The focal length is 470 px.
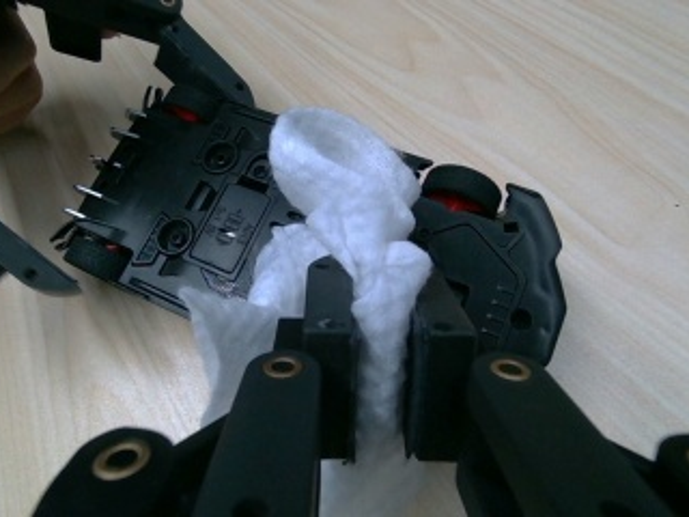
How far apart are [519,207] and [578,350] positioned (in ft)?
0.15

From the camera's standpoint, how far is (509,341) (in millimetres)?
97

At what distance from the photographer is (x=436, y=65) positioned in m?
0.20

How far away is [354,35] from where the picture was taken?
22.6 centimetres

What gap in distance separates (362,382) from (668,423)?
8.9 cm

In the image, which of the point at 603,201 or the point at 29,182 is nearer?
the point at 603,201

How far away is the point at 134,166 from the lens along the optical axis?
0.14 m

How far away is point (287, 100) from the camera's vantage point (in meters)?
0.21

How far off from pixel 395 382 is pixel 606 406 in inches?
2.94

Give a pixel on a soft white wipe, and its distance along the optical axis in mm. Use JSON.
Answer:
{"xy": [341, 205], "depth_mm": 90}

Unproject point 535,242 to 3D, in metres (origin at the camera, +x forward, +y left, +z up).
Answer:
(0.120, -0.048, 0.004)

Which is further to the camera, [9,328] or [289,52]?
[289,52]

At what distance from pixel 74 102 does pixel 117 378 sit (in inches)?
6.23

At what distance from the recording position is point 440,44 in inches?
8.39

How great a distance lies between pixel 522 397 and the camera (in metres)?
0.06

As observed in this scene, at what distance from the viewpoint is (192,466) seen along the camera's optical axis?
0.06 m

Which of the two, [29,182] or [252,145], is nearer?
[252,145]

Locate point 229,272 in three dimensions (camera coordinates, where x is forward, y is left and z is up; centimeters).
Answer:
(12.0, 3.0, -0.4)
